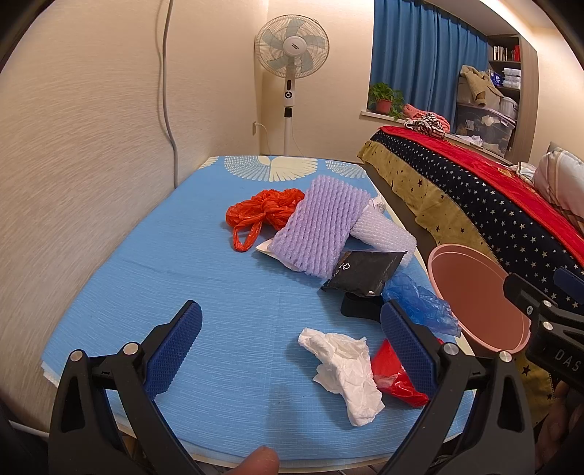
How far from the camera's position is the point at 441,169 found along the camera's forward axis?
0.54m

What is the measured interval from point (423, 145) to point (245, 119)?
0.87 meters

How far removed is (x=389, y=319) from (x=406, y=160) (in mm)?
858

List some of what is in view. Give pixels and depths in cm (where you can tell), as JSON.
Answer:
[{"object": "purple foam net", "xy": [321, 227]}, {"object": "blue mat", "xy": [153, 263], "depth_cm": 26.2}]

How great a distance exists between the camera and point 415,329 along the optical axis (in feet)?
0.26

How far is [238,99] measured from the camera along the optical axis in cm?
86.2

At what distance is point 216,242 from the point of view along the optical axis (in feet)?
1.03

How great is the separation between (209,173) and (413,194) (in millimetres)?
667

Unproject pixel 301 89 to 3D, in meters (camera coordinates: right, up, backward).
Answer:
(0.066, 1.052, -1.343)

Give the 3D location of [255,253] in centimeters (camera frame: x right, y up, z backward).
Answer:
(-4.9, -2.0, -30.2)

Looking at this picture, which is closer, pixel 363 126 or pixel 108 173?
pixel 108 173

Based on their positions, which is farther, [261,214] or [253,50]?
[253,50]

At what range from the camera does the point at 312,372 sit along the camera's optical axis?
17.1 centimetres

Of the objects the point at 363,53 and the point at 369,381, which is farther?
the point at 363,53

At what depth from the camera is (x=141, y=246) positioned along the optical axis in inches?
11.20

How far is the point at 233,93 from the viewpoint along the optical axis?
77.1 centimetres

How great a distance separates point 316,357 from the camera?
18.3 cm

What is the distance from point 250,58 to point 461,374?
1365 millimetres
